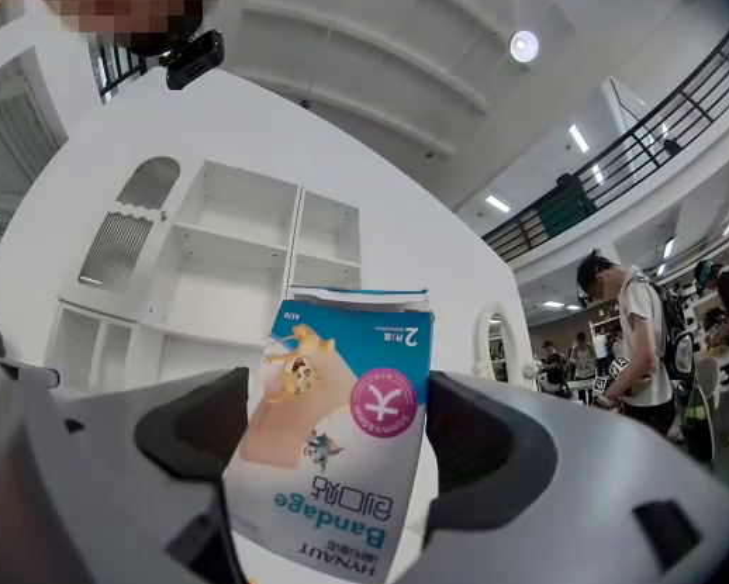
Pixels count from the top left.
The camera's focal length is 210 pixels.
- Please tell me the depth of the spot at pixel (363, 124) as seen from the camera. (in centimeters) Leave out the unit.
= 400
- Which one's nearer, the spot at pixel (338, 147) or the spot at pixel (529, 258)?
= spot at pixel (338, 147)
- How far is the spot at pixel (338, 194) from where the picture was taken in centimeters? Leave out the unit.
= 120
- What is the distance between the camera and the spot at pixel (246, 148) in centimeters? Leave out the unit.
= 97
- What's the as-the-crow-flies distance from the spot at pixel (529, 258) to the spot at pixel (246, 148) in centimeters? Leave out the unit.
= 416
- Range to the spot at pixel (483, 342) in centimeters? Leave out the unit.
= 132
